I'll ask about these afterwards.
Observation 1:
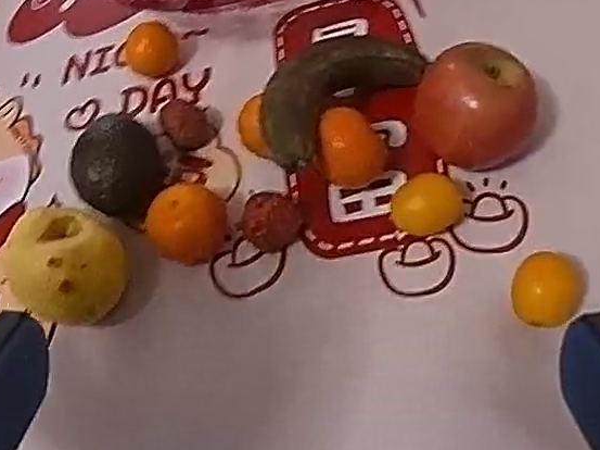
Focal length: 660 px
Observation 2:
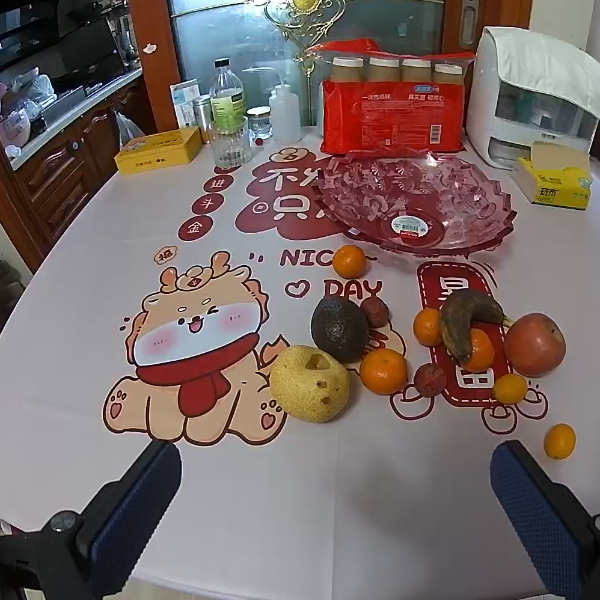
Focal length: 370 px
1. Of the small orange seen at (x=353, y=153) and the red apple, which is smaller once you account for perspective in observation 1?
the small orange
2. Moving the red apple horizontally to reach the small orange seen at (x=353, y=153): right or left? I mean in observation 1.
left
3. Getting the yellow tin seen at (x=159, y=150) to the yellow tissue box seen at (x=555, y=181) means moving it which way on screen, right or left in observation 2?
right
